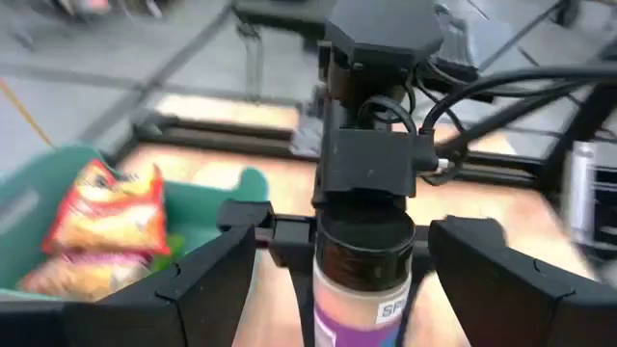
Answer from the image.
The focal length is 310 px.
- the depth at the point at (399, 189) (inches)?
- 5.7 in
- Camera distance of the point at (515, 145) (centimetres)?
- 60.2 cm
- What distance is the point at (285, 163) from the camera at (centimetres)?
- 54.8 cm
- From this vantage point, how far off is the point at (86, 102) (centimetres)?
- 214.3 cm
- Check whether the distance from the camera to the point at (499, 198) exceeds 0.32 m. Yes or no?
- Yes
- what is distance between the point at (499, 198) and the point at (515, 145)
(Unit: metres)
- 0.154 m
